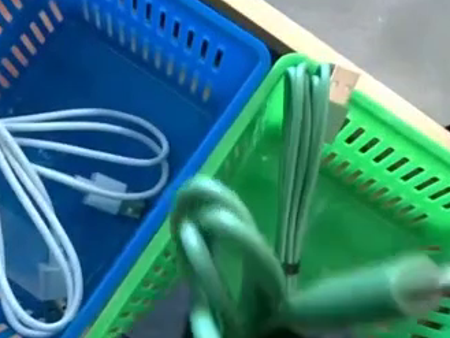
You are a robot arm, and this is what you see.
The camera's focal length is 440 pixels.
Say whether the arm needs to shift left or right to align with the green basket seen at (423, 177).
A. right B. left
A
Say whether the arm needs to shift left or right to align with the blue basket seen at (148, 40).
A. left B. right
A
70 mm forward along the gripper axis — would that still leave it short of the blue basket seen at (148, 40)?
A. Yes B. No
A
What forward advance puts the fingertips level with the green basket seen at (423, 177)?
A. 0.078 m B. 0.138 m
A
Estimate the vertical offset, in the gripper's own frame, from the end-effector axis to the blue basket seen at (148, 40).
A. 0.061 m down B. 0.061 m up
B
